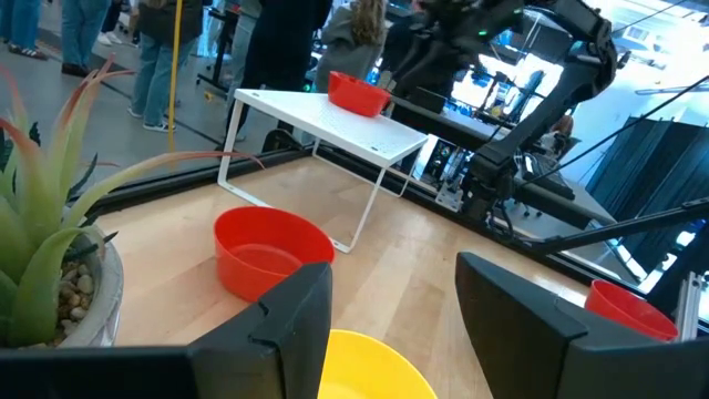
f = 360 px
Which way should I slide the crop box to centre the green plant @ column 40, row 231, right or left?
left
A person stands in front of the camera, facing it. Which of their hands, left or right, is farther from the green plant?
left
